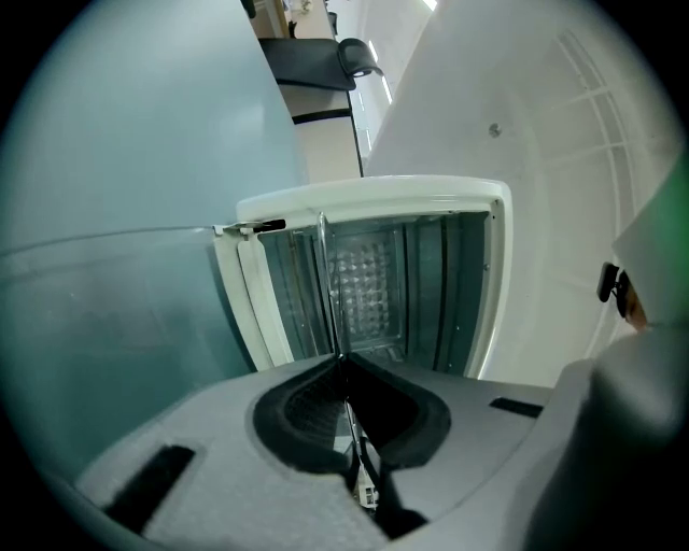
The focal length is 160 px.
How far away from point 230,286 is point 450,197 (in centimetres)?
17.4

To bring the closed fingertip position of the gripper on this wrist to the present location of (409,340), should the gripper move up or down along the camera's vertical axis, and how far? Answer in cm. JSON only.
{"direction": "down", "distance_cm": 11.2}

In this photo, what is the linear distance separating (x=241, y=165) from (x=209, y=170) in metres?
0.063

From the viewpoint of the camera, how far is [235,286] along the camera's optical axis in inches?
3.89

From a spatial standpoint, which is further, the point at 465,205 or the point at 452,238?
the point at 452,238

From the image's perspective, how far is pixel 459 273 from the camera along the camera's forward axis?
6.94 inches

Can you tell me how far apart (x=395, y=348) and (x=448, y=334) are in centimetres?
21.1

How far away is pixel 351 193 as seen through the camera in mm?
107

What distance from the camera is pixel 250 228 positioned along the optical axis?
0.370 feet

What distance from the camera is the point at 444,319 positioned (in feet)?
0.687

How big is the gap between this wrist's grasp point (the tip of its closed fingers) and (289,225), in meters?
0.103

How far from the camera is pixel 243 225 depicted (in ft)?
0.339

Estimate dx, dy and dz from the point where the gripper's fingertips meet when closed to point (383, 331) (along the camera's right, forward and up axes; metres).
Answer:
(0.100, 0.304, -0.105)

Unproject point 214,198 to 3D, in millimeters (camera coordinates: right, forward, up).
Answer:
(-111, 111, 65)

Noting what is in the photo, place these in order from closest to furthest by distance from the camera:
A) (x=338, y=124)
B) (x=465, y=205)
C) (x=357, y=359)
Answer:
(x=357, y=359), (x=465, y=205), (x=338, y=124)

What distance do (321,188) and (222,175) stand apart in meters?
0.105

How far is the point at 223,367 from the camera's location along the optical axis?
9.6 centimetres

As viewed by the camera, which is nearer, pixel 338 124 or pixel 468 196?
pixel 468 196

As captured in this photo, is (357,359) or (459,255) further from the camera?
(459,255)

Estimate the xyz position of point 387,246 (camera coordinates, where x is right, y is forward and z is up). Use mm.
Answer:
(99, 361, 60)

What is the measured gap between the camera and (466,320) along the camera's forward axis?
16.7cm

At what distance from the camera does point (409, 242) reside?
0.305m

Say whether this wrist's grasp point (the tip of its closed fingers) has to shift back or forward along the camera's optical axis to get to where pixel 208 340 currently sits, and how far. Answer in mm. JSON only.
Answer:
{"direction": "back", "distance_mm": 20}

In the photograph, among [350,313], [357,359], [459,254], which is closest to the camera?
[357,359]

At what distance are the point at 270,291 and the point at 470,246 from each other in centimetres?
20.7

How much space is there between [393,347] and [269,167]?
48.0 centimetres

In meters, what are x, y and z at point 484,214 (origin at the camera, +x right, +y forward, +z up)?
(0.136, 0.122, 0.056)
